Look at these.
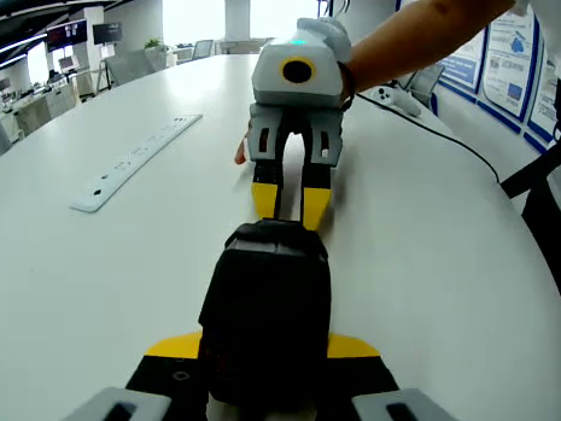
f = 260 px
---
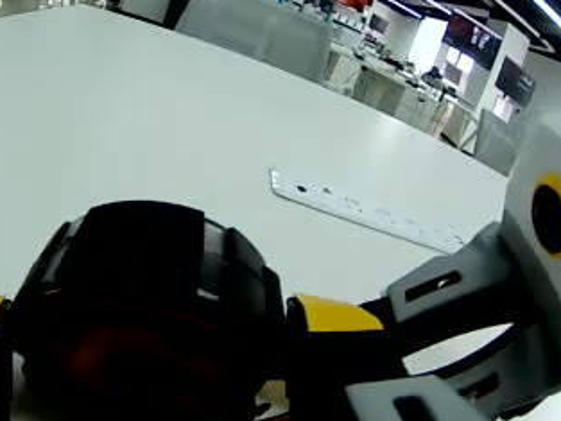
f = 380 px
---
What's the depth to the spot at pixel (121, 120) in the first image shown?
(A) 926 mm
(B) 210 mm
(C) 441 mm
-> (C)
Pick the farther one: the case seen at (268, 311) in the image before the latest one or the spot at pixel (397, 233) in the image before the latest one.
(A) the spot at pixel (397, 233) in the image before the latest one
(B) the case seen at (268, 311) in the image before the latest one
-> (A)
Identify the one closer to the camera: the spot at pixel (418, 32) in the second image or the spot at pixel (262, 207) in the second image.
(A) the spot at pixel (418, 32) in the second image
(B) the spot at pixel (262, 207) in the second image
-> (B)
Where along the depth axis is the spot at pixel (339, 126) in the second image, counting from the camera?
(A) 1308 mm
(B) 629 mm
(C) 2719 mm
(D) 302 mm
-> (B)
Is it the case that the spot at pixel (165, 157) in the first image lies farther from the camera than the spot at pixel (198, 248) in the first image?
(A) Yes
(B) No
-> (A)
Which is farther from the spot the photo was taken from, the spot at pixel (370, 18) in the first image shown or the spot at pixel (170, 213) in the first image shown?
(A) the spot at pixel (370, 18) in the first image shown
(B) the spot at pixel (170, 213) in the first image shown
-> (A)
